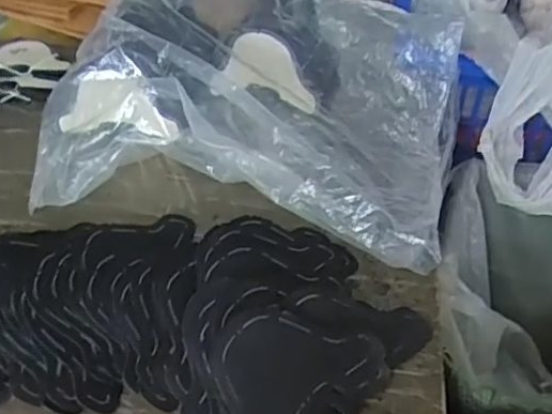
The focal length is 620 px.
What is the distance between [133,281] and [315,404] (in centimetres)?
16.4

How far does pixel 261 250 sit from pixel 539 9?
1.871 feet

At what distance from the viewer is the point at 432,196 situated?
51.2cm

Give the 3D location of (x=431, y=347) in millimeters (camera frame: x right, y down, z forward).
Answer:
(113, 102, 472)

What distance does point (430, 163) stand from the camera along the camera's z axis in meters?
0.57

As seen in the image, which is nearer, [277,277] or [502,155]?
[277,277]

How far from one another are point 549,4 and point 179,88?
0.54 meters

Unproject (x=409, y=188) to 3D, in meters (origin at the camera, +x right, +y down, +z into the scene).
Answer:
(0.108, -0.015, 0.525)

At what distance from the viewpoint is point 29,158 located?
62.0cm

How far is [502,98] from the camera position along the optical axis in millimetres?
662

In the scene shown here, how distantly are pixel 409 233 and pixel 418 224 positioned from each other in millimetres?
16

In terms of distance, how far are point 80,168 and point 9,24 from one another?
377 mm

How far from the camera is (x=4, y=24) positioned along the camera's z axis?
82.6 cm

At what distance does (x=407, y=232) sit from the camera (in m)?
0.46

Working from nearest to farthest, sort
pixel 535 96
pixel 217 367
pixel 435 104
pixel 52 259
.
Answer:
pixel 217 367 → pixel 52 259 → pixel 435 104 → pixel 535 96

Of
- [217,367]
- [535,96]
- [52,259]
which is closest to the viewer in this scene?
[217,367]

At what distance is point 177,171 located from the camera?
61.4 centimetres

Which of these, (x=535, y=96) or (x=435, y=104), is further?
(x=535, y=96)

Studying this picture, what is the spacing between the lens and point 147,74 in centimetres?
57.1

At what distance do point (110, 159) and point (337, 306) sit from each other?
25.0 cm

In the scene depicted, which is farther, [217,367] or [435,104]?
[435,104]

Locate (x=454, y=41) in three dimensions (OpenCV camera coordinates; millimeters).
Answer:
(159, -149, 574)

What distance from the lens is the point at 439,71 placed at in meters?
0.58
